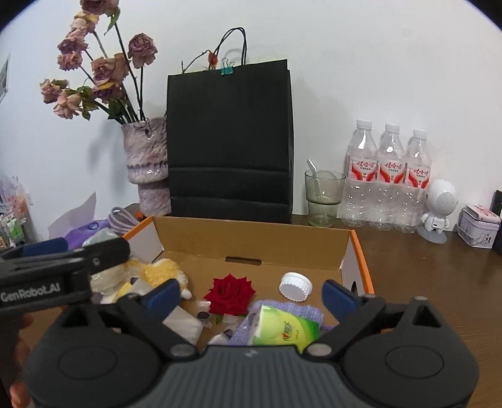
If you swept your eyes up from the bottom edge of the picture, which of the yellow plush toy or the white speaker would you come to first?
=> The yellow plush toy.
If the green tissue pack were perfectly sharp in this shot, would any blur on the white speaker come from it being in front of the focus or behind the focus?
=> Behind the focus.
In a camera coordinate system whose z axis points into the scene, would the green tissue pack sit at a lower z than the white speaker?
=> Yes.
Which edge should a side-to-side scan start from, left or right, if the white cap at pixel 297,286 is meant to come after the yellow plush toy?
=> Left.
In a coordinate system for this image where y increases upward, would the yellow plush toy get a lower y value than the white speaker?
=> Yes.
With columns numbered from the left edge, is the column shift that would bring the yellow plush toy to the centre negative or positive?
=> Positive.
